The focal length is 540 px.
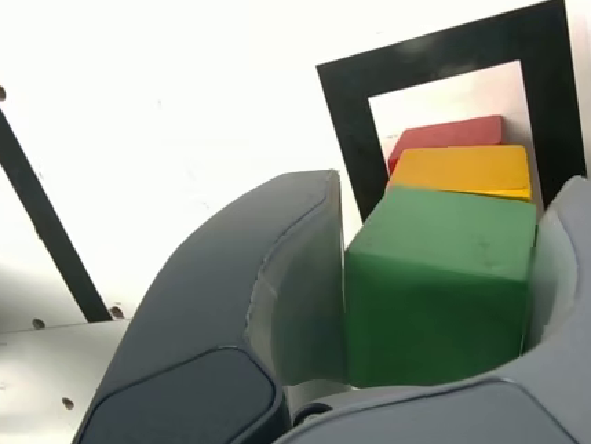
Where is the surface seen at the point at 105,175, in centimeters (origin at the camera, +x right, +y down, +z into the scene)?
(-9.8, -2.4, 28.6)

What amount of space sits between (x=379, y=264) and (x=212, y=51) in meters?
0.161

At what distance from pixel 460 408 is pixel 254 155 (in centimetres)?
20.6

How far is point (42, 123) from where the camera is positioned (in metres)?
0.285

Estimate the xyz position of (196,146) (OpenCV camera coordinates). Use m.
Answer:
(-0.047, -0.036, 0.262)

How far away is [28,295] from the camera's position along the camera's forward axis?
1.136ft

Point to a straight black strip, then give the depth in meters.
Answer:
(26, 190), 0.308 meters

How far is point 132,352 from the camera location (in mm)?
77

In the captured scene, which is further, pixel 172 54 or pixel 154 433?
pixel 172 54

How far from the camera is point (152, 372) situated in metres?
0.074

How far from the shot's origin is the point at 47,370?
0.373 meters

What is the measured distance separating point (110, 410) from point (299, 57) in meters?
0.185

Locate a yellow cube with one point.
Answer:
(463, 174)

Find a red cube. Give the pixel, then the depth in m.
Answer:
[447, 137], 0.208 m

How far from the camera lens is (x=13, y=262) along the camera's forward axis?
0.337 meters

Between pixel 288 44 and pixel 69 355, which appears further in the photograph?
pixel 69 355

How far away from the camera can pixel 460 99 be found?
0.214m

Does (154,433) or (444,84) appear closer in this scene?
(154,433)

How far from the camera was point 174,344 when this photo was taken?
0.078 metres

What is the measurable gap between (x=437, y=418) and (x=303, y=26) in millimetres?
193

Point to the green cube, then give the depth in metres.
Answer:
[441,286], 0.107 metres
